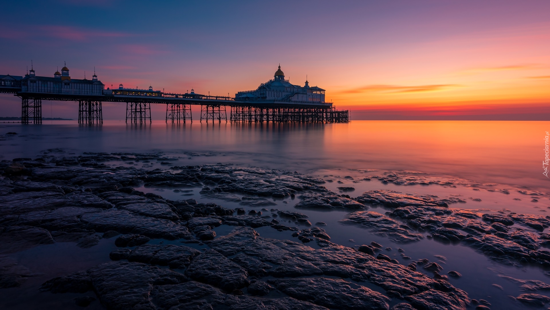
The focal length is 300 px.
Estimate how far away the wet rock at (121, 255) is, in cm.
466.8
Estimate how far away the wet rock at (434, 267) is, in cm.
455.5
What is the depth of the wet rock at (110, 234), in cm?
548.8
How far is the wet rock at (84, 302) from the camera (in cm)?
349.0
